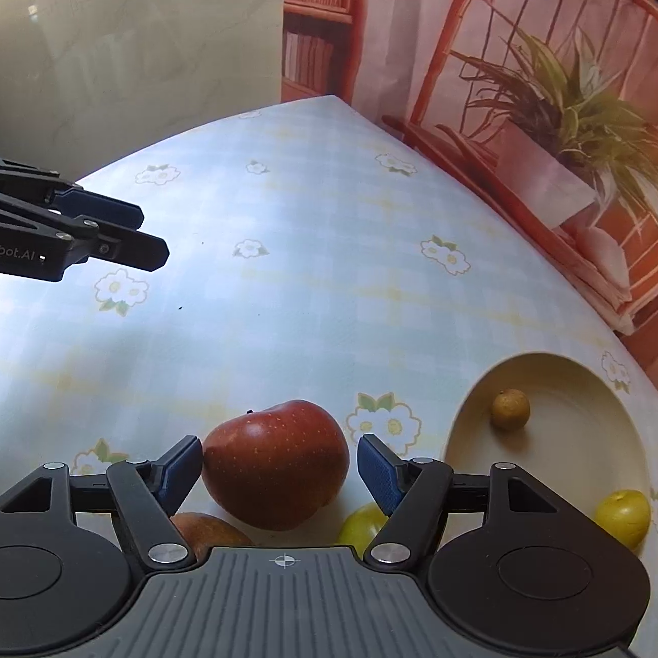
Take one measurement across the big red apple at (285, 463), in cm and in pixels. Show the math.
Actual size: about 5.5 cm
Endpoints: (211, 496), (344, 438)
Apparent size = sqrt((344 - 211)^2 + (496 - 438)^2) = 145 px
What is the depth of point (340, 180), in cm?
33.5
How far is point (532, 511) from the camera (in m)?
0.067
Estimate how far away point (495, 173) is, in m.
0.400
